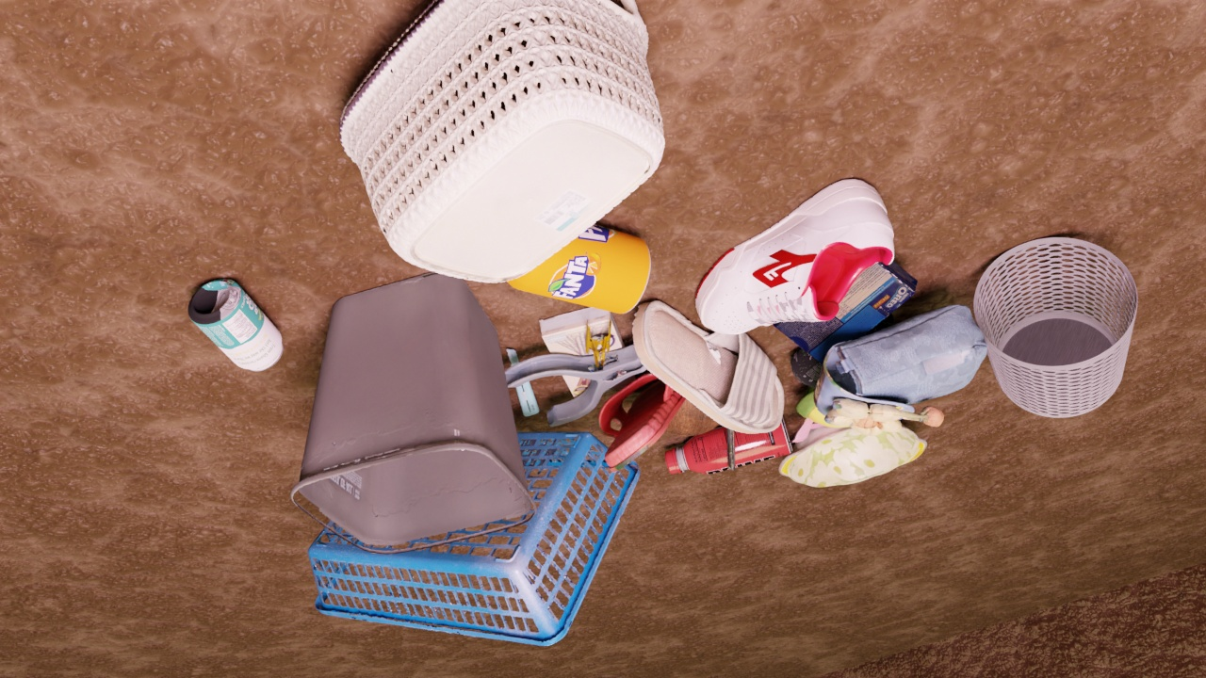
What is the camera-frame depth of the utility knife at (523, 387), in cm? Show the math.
Edge pixels: (511, 347), (532, 416)
True span across the line of sight ≈ 8.8 cm
Span in the image = sqrt((532 - 511)^2 + (416 - 347)^2) = 72 px
Focal length ≈ 860 px
Depth = focal length * true span / span in the image = 860 * 8.8 / 72 = 105.1 cm
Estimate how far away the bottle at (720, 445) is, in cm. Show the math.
Edge pixels: (664, 459), (789, 438)
True span across the line of sight ≈ 18.1 cm
Span in the image = sqrt((789 - 664)^2 + (459 - 438)^2) = 127 px
Depth = focal length * true span / span in the image = 860 * 18.1 / 127 = 122.6 cm
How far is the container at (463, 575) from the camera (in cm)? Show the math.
Edge pixels: (312, 542), (610, 542)
True span across the line of sight ≈ 35.0 cm
Span in the image = 610 - 312 = 298 px
Depth = focal length * true span / span in the image = 860 * 35.0 / 298 = 101.0 cm
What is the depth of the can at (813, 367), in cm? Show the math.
Edge pixels: (808, 387), (882, 317)
True span across the line of sight ≈ 12.3 cm
Span in the image = sqrt((882 - 808)^2 + (387 - 317)^2) = 102 px
Depth = focal length * true span / span in the image = 860 * 12.3 / 102 = 103.7 cm
